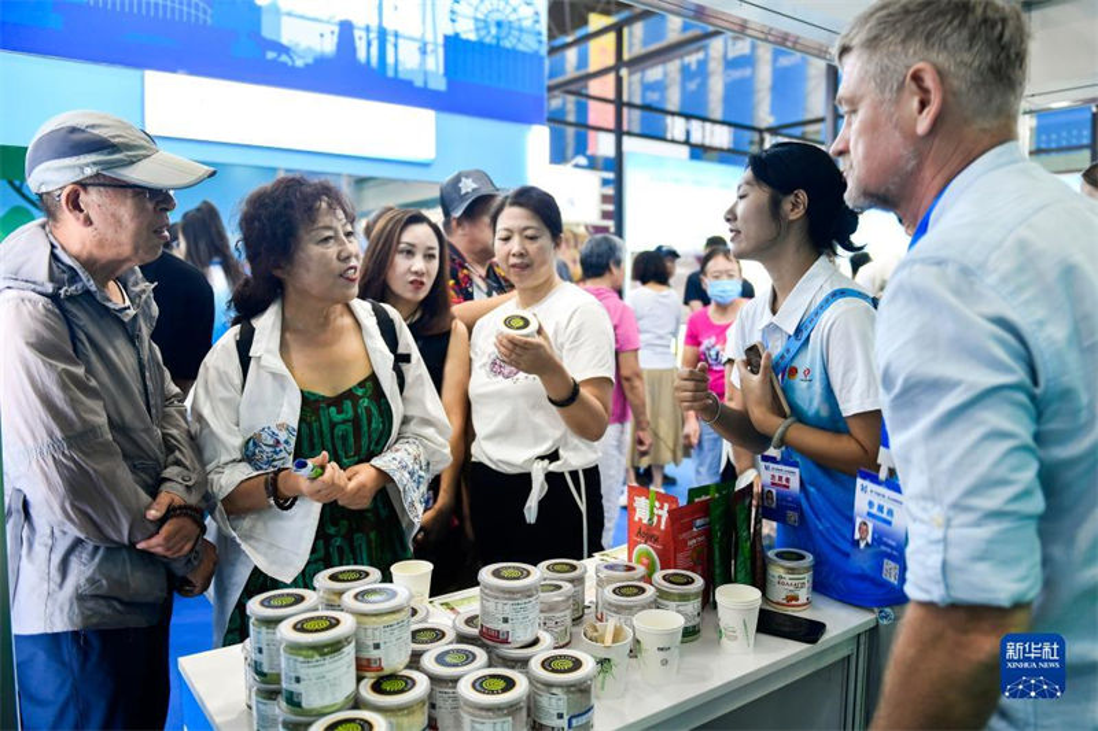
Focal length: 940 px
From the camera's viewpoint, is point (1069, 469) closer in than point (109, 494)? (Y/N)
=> Y.
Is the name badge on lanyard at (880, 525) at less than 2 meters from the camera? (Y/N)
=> Y.
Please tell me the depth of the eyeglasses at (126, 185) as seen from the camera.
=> Maybe 1.36 meters.
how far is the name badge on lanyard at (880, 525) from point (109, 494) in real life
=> It's about 1.08 meters.
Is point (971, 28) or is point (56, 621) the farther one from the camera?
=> That would be point (56, 621).
